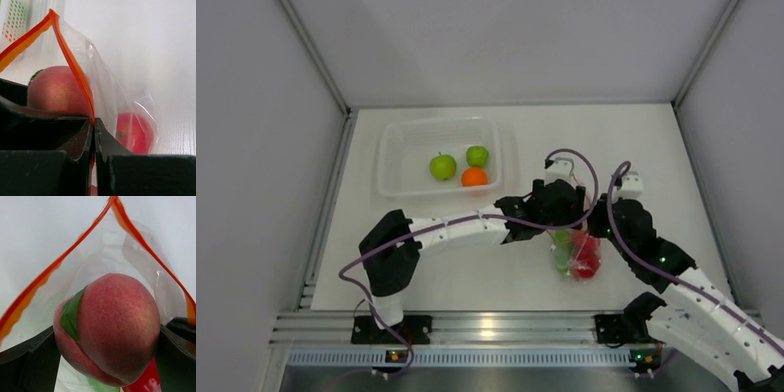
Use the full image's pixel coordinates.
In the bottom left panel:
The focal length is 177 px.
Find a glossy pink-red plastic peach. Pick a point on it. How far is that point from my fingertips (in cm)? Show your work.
Where the fingertips would meet: pixel (107, 327), depth ≈ 14.9 cm
Glossy pink-red plastic peach: pixel (113, 323), depth ≈ 9.8 cm
Ahead = object depth − fingertip depth = 9.8 − 14.9 = -5.1 cm
Right of the fingertips ≈ 0.3 cm
Down from the fingertips ≈ -0.9 cm
Distance = √(ahead² + right² + down²) = √((-5.1)² + 0.3² + (-0.9)²) = 5.2 cm
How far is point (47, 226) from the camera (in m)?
0.261
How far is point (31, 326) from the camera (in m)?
0.250
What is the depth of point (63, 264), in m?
0.266
